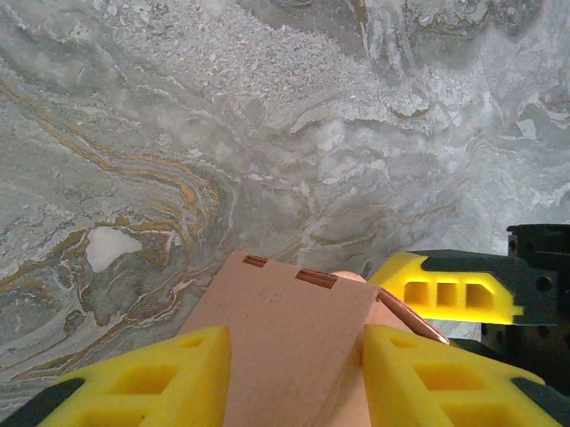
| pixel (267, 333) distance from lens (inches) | 4.6 |
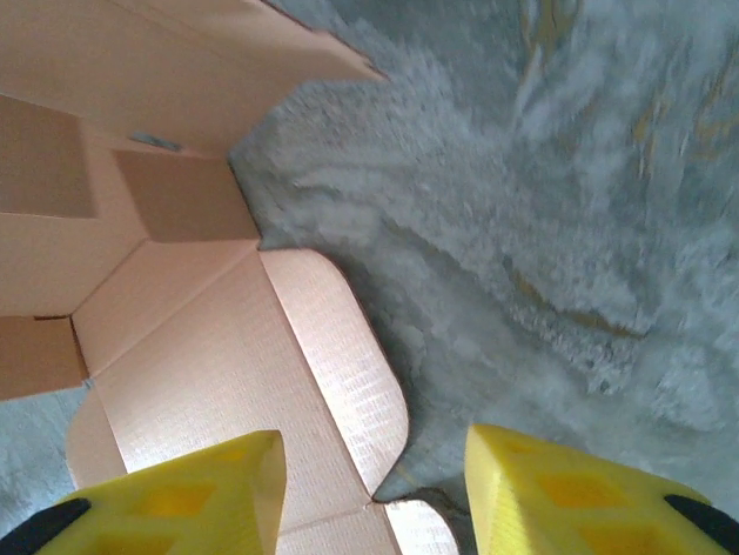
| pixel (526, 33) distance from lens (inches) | 4.8 |
